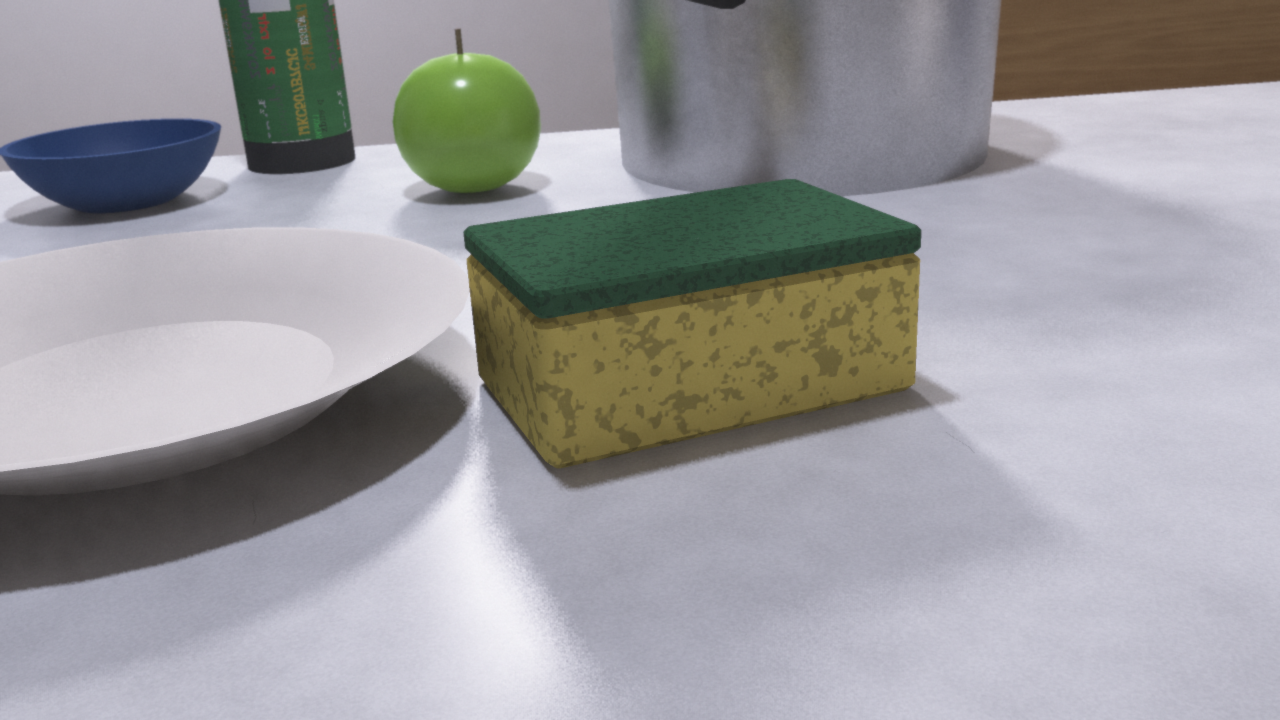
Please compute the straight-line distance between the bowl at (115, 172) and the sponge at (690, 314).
about 13 inches
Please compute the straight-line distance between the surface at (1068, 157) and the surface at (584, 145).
about 9 inches
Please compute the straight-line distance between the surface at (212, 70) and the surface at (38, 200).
about 109 inches
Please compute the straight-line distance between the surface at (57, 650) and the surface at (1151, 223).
about 14 inches
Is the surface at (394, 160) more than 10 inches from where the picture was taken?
yes
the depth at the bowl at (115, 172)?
about 18 inches
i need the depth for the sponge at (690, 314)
about 10 inches
